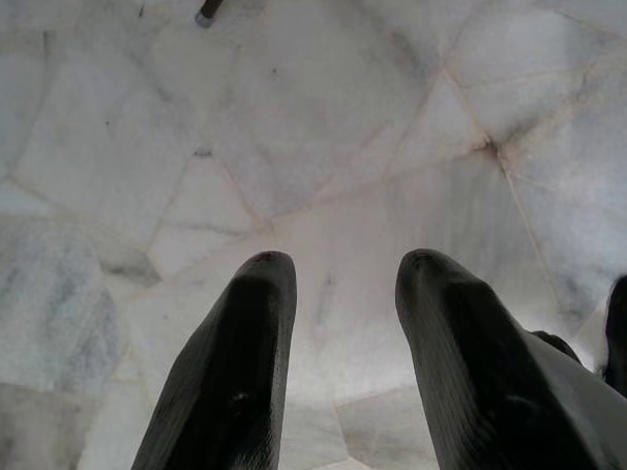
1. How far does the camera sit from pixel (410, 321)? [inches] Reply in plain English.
Depth: 3.7 inches.
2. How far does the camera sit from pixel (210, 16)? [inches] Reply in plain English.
Depth: 28.4 inches.
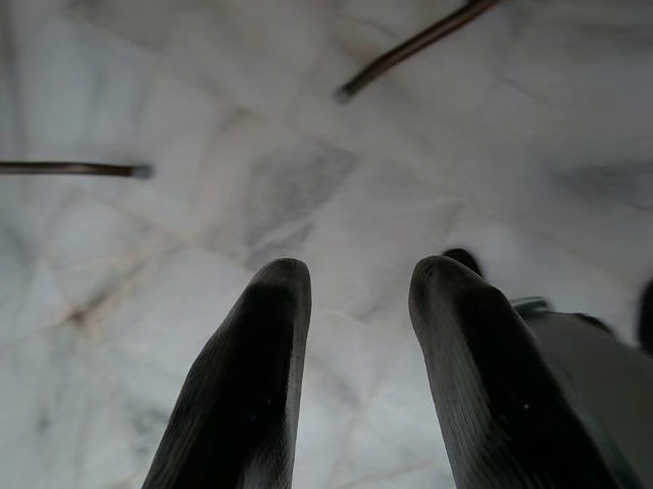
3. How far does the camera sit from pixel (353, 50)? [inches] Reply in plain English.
Depth: 29.8 inches.
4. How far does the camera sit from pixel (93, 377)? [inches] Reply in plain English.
Depth: 31.2 inches.
